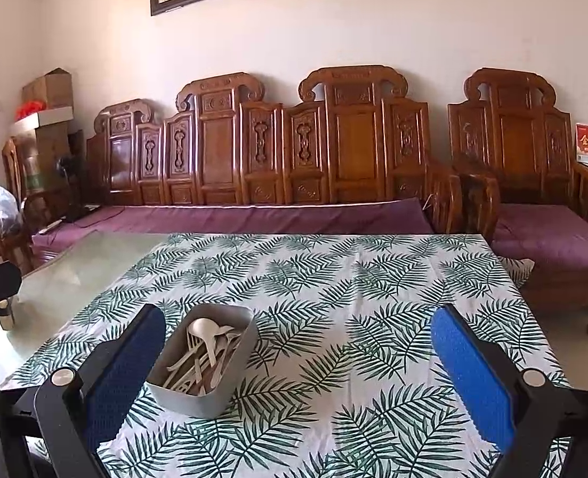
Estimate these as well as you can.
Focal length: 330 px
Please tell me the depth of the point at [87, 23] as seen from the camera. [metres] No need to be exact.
1.59
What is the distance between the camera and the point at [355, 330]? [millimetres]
558
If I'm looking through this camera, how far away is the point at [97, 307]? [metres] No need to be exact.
0.66
